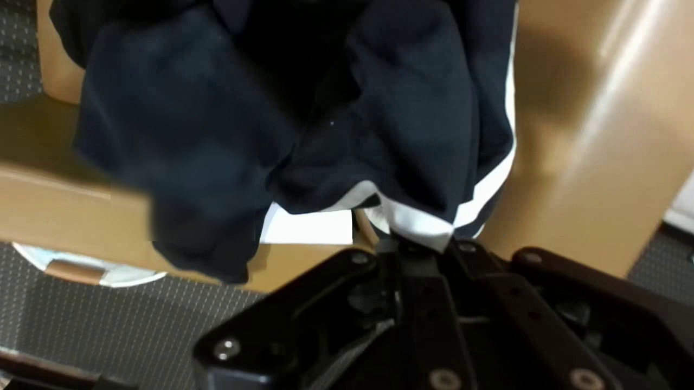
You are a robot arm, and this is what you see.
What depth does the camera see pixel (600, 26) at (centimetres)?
27.4 cm.
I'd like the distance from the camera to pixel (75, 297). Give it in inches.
52.9 in.
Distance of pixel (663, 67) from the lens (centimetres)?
27.8 cm.
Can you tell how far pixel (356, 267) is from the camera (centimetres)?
11.8 cm.
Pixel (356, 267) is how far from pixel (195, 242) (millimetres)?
363 mm.
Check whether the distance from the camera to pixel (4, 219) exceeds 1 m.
No.
